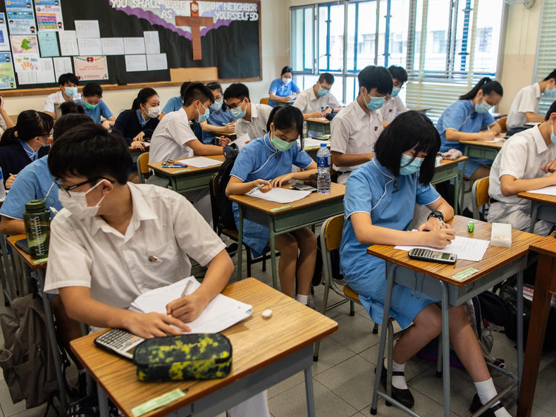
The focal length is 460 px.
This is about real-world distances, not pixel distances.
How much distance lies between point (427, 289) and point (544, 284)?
455 millimetres

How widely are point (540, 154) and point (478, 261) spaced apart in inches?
60.9

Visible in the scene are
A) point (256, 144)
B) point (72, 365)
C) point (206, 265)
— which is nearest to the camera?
point (206, 265)

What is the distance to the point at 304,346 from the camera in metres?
1.21

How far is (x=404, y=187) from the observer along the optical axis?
219 centimetres

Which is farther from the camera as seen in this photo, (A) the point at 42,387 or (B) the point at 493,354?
(B) the point at 493,354

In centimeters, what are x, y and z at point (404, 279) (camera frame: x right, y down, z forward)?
(49, 27, 181)

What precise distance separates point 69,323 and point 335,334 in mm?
1416

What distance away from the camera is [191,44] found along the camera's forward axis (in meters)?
7.53

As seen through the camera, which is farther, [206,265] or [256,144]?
[256,144]

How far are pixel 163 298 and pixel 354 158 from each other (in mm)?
2439

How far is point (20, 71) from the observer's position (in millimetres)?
6109

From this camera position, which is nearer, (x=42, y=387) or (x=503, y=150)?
(x=42, y=387)

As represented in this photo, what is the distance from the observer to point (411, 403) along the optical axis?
6.71 ft

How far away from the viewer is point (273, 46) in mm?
8554

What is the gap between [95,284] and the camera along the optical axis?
1.45 meters

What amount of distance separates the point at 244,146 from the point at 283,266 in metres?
0.76

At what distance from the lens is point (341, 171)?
368 centimetres

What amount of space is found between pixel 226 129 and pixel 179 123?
122cm

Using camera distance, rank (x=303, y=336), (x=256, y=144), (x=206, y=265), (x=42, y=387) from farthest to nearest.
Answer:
(x=256, y=144), (x=42, y=387), (x=206, y=265), (x=303, y=336)

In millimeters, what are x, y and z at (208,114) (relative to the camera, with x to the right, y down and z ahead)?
(-625, -842, 4150)

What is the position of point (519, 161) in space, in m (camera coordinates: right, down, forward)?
(1.43, -0.28, 2.79)

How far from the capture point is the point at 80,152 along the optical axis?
131 cm
